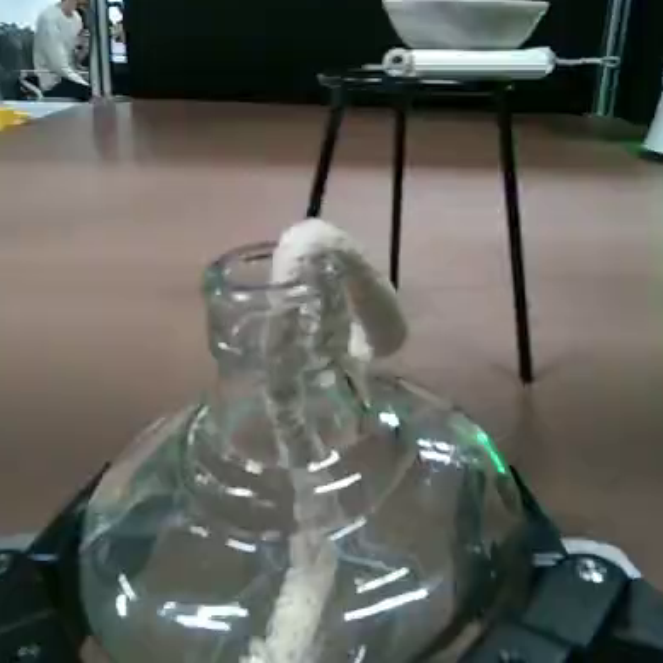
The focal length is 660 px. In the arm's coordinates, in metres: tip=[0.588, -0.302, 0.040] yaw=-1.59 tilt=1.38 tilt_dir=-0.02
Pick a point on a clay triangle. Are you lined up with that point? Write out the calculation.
Clay triangle: pixel (469, 62)
Going straight down, the gripper lands at: (315, 614)
Offset right in the image ≈ 0.050 m
Offset up in the image ≈ 0.130 m
Image right, in the arm's axes = (cos(yaw), sin(yaw)) = (cos(-1.59), sin(-1.59)) = (-0.019, -1.000)
Image up, in the arm's axes = (-sin(yaw), cos(yaw)) = (1.000, -0.019)
Move = offset right × image right + offset up × image up = 0.050 × (-0.019, -1.000) + 0.130 × (1.000, -0.019) = (0.129, -0.052) m
New position = tip + move = (0.588, -0.302) + (0.129, -0.052) = (0.717, -0.354) m
Distance to move = √(0.129² + (-0.052)²) = 0.139 m
Lined up (within 0.02 m)? 0.139 ≥ 0.02, so no
